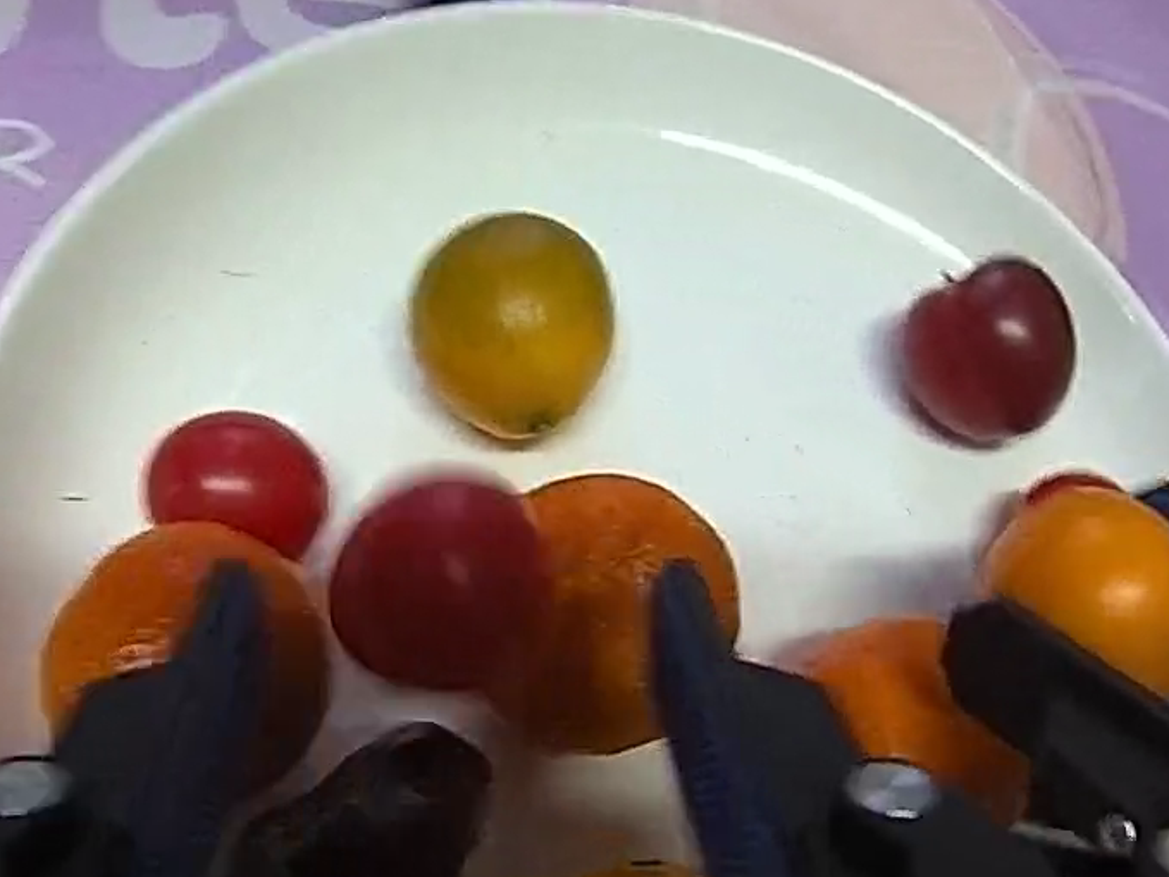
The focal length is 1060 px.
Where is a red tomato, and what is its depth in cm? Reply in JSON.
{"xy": [243, 472], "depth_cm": 16.4}
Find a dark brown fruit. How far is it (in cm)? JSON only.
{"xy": [348, 869], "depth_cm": 11.8}
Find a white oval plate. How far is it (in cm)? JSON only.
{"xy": [770, 200], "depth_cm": 23.9}
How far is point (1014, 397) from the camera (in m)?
0.194
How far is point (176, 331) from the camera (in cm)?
19.5
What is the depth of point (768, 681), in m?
0.097
